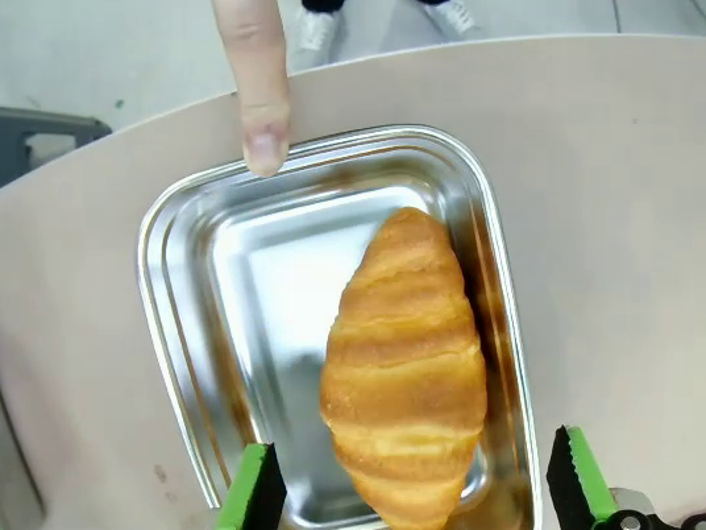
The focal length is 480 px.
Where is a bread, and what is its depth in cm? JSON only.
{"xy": [402, 385], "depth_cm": 17.7}
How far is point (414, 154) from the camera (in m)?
0.162
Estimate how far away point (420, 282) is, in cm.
18.0
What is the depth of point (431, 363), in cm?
17.6
